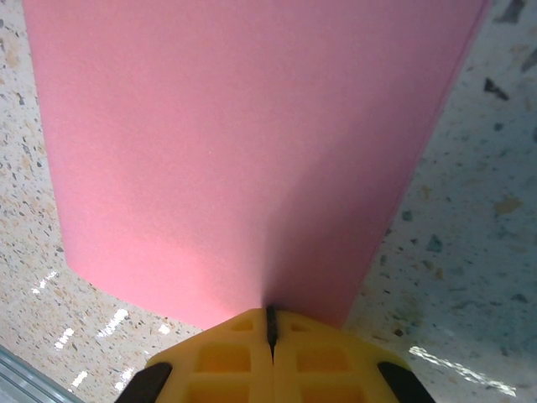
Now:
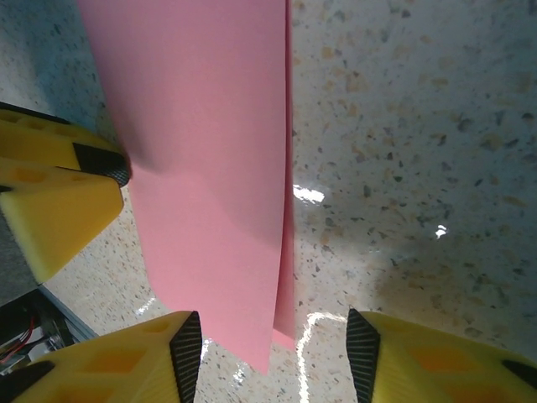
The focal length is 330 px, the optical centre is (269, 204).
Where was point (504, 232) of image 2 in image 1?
out of view
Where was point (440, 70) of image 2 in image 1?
out of view
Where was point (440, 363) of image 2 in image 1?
on the gripper
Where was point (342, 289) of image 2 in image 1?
out of view
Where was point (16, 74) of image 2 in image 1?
out of view
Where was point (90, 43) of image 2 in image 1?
out of view
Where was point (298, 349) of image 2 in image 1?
out of view
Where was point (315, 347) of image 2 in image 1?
out of view
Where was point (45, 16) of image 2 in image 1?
out of view
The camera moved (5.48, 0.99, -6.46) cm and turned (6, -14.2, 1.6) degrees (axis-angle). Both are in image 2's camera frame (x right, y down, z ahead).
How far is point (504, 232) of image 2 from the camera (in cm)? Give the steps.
Match in image 1: out of view, so can't triangulate
Depth by eye ≈ 7.0 cm
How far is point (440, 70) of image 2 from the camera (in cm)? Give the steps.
Match in image 1: out of view, so can't triangulate
Depth by eye ≈ 6.5 cm
